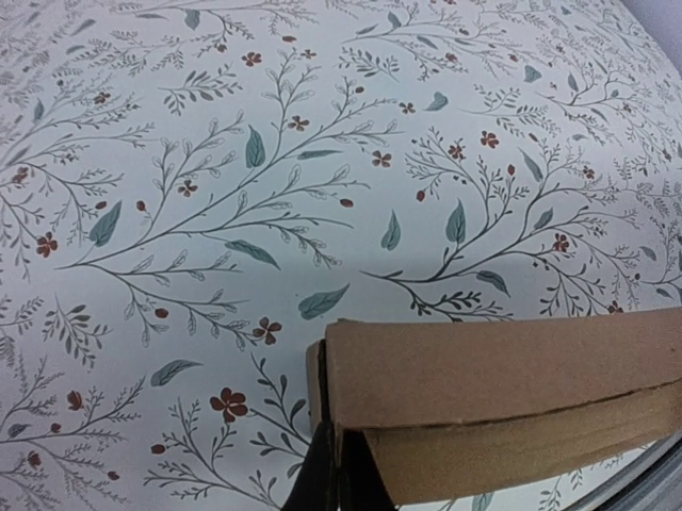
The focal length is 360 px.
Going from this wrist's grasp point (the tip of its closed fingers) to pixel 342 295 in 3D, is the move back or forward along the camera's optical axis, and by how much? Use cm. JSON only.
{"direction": "forward", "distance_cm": 11.2}

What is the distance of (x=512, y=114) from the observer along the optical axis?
27.1cm

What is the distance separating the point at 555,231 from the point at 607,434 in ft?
0.573

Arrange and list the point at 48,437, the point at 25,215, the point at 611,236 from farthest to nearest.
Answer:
the point at 611,236 → the point at 25,215 → the point at 48,437

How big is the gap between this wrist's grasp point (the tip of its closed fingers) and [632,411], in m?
0.111

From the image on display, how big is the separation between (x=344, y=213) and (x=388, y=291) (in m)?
0.054

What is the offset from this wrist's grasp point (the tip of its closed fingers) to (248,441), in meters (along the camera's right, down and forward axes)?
(-0.048, 0.050, 0.079)

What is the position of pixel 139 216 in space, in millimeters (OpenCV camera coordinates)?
(-125, -21, 206)

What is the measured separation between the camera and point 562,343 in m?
0.105

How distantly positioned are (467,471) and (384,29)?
33.3 centimetres

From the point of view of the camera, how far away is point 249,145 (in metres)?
0.231

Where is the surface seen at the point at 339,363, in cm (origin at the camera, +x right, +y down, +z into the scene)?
(0.0, 2.9, 9.1)

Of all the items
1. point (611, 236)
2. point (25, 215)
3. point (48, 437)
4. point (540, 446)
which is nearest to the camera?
point (540, 446)

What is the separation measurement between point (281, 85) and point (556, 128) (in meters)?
0.241

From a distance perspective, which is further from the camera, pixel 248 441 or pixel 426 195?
pixel 426 195

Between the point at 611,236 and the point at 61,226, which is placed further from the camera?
the point at 611,236

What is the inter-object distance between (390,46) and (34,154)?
0.311 meters

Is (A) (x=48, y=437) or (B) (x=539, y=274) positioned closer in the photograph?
(A) (x=48, y=437)

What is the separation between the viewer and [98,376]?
0.562 feet

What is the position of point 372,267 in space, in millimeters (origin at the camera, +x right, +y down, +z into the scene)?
(20, 10, 212)

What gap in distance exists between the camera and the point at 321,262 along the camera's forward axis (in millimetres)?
209

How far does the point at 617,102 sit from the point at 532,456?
1.362ft

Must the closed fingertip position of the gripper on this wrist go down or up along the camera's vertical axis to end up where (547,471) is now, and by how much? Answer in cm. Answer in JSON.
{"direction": "down", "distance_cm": 2.4}

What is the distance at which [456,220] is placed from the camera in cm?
22.9

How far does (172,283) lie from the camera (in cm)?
19.5

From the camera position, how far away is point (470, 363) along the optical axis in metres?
0.094

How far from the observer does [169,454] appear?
0.535ft
